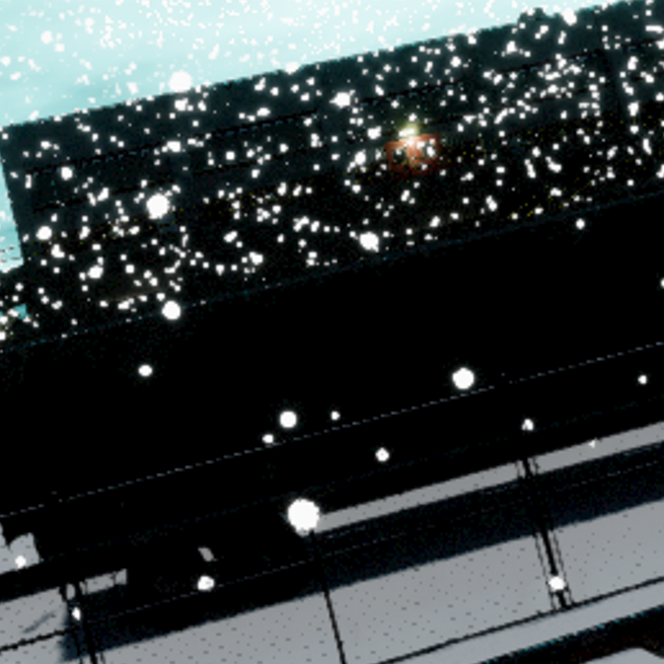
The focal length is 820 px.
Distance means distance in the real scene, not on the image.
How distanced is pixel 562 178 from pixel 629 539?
37810 millimetres

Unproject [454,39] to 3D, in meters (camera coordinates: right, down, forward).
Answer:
(5.76, -15.22, 44.51)

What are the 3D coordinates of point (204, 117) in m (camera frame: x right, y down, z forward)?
(-6.57, -10.76, 40.17)

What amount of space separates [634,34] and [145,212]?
2804 centimetres

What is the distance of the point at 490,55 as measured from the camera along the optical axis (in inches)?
1783

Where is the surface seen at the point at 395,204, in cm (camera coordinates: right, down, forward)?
(269, -656, 4322)

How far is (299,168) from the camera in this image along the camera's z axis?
1641 inches

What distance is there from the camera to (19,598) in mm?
12897

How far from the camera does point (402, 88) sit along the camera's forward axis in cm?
4364

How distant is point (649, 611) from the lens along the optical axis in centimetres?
702

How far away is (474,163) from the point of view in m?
44.7

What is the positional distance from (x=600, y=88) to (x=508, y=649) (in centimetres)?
4459

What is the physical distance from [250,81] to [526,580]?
1388 inches

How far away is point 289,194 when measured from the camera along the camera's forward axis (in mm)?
41451

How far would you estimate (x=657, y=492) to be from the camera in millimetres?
12467

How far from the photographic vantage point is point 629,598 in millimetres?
8046
